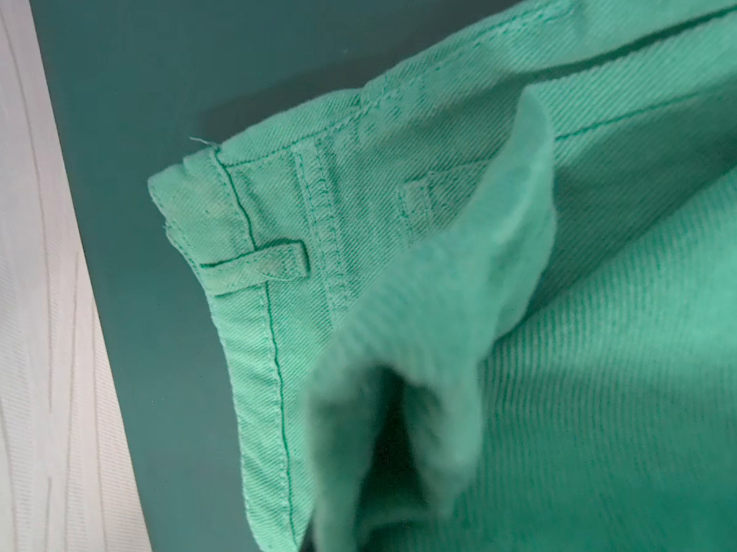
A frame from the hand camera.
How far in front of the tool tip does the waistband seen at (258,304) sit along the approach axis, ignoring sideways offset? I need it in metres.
0.081 metres
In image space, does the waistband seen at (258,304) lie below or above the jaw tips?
above
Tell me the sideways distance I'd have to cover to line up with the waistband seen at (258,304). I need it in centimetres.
4.6 centimetres left
